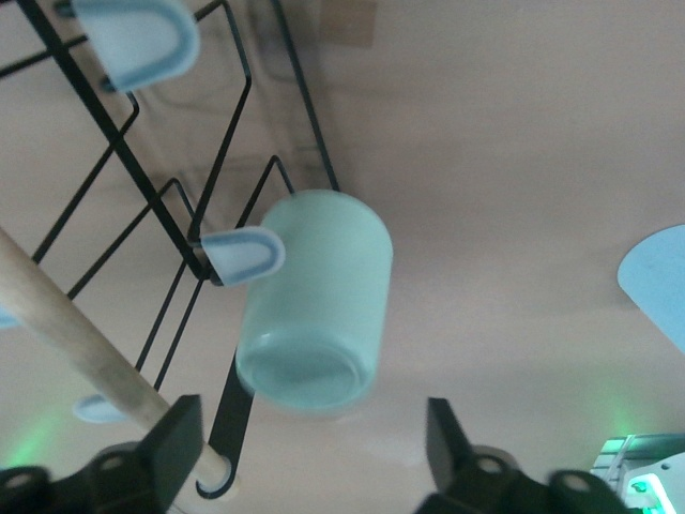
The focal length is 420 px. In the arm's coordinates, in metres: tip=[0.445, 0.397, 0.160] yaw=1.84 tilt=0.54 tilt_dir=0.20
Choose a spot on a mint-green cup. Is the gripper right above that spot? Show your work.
Mint-green cup: pixel (315, 315)
Spot straight below the gripper: (321, 372)
Offset right in the image ≈ -0.002 m
Offset up in the image ≈ 0.026 m
Image right, in the arm's axes = (cos(yaw), sin(yaw)) = (cos(1.84), sin(1.84)) = (-0.266, 0.964)
Image up, in the arm's axes = (-sin(yaw), cos(yaw)) = (-0.964, -0.266)
Move = offset right · image right + offset up · image up = -0.002 · (-0.266, 0.964) + 0.026 · (-0.964, -0.266) = (-0.025, -0.009) m
Target = tip + move = (0.445, 0.397) + (-0.025, -0.009) = (0.420, 0.388) m
Length of the move = √((-0.025)² + (-0.009)²) = 0.027 m
Lined up (within 0.02 m)? 0.027 ≥ 0.02, so no
